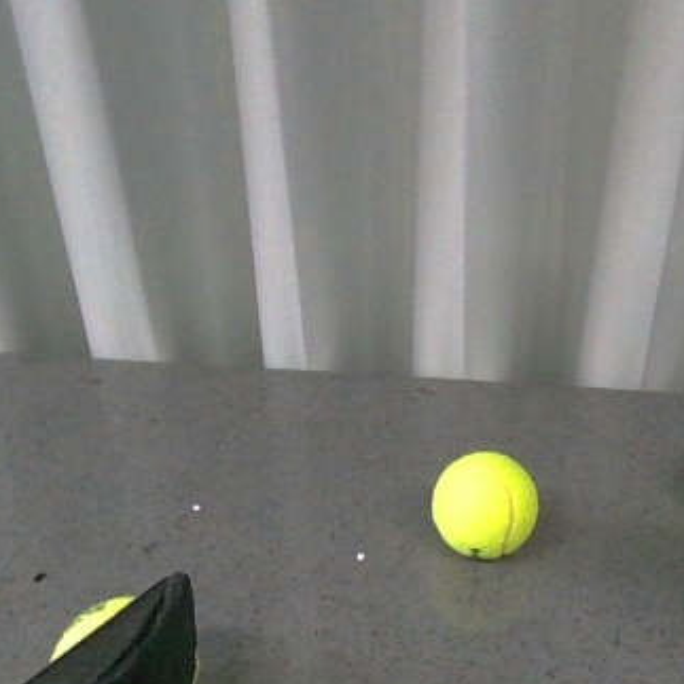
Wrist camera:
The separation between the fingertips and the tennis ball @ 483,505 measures 0.404 m.
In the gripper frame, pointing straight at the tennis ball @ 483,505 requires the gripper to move down.
